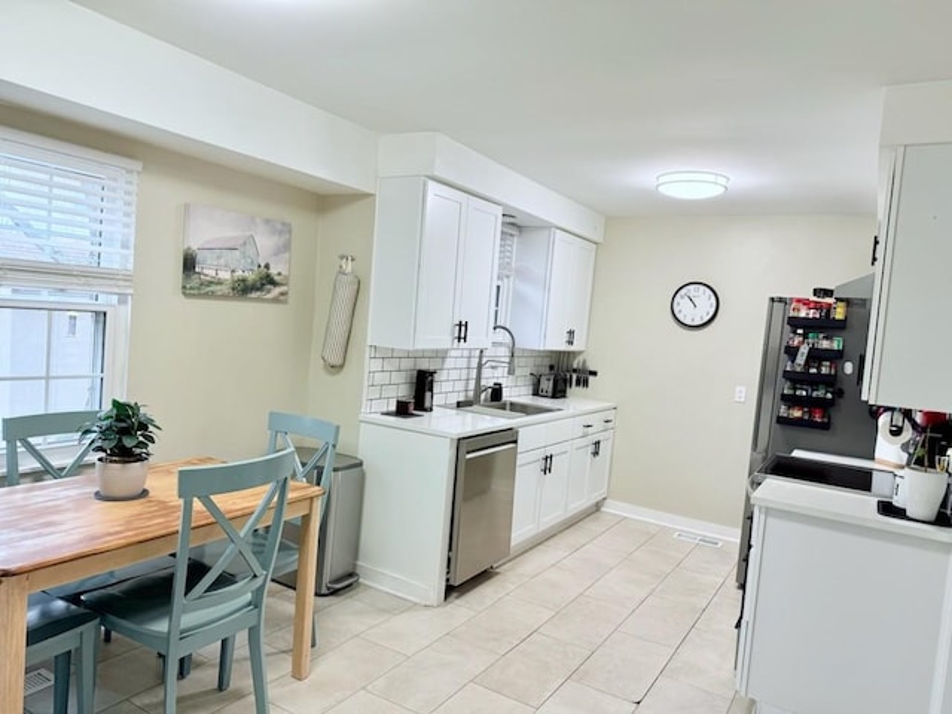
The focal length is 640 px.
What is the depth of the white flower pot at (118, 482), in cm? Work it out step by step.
Endpoints: (96, 479), (146, 479)
Real span ≈ 17.3 cm
Apparent span = 146 - 96 = 50 px
Distance = focal length · real span / apparent span = 640 · 17.3 / 50 = 221.4 cm
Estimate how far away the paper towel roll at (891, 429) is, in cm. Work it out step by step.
Endpoints: (877, 430), (912, 430)
Real span ≈ 18.8 cm
Apparent span = 912 - 877 = 35 px
Distance = focal length · real span / apparent span = 640 · 18.8 / 35 = 343.8 cm
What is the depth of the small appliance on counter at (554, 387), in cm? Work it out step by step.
Endpoints: (537, 385), (567, 385)
Real span ≈ 24.1 cm
Apparent span = 567 - 537 = 30 px
Distance = focal length · real span / apparent span = 640 · 24.1 / 30 = 514.1 cm
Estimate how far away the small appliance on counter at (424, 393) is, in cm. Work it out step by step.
Endpoints: (426, 369), (422, 412)
Real span ≈ 25.9 cm
Apparent span = √((426 - 422)² + (412 - 369)²) = 43 px
Distance = focal length · real span / apparent span = 640 · 25.9 / 43 = 385.5 cm
